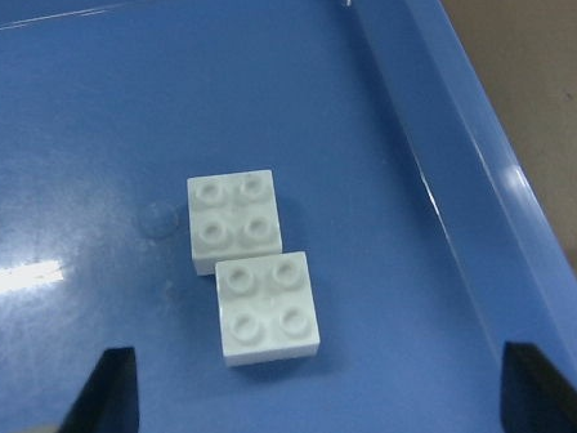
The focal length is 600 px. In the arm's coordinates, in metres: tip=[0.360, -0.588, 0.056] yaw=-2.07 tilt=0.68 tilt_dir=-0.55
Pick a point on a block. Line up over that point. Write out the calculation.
Block: pixel (264, 291)
Spot straight below the gripper: (303, 396)
Error right in the picture ≈ -0.013 m
Error up in the picture ≈ 0.030 m
Picture right, in the arm's axes = (cos(yaw), sin(yaw)) = (cos(-2.07), sin(-2.07)) = (-0.479, -0.878)
Picture up, in the arm's axes = (-sin(yaw), cos(yaw)) = (0.878, -0.479)
Move = error right × picture right + error up × picture up = -0.013 × (-0.479, -0.878) + 0.030 × (0.878, -0.479) = (0.033, -0.003) m
Goal = tip + move = (0.360, -0.588) + (0.033, -0.003) = (0.393, -0.591) m
Distance to move = √(0.033² + (-0.003)²) = 0.033 m
Lined up already (within 0.02 m)? 0.033 ≥ 0.02, so no
